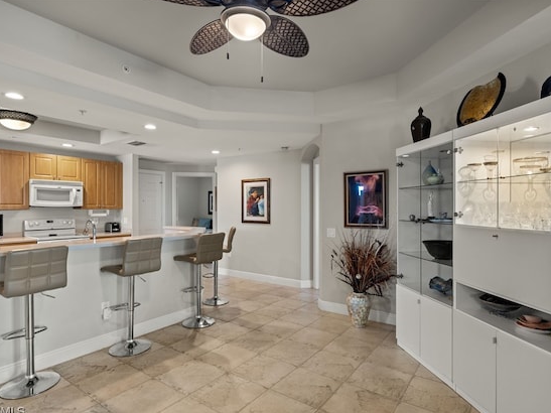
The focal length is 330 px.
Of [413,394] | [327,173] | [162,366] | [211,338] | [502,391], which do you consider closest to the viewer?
[502,391]

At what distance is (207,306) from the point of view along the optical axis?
475 cm

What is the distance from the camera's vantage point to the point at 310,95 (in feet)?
13.6

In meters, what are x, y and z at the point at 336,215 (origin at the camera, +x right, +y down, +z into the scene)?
(0.85, 0.12, 4.47)

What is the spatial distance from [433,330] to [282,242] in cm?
350

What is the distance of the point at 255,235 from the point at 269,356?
3410 millimetres

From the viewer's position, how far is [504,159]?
7.48 ft

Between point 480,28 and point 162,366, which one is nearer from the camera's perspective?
point 480,28

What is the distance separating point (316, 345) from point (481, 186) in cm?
219

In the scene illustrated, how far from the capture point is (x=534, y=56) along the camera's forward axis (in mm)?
2417

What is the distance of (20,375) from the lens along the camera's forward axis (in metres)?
2.77

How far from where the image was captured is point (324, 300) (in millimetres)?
4549

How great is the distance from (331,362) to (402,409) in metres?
0.82

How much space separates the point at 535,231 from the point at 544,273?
247 mm

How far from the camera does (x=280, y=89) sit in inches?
158

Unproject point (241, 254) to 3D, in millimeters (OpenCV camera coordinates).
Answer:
(-701, 982, 6661)

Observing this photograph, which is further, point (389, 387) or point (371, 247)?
point (371, 247)

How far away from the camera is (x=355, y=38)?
110 inches

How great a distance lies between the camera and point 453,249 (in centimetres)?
266

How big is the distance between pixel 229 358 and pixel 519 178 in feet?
9.25

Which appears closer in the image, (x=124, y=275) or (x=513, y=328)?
(x=513, y=328)

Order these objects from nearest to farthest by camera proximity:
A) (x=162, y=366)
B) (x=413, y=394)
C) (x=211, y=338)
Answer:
1. (x=413, y=394)
2. (x=162, y=366)
3. (x=211, y=338)

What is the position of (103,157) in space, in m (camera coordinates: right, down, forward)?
(-3.47, -0.98, 6.59)
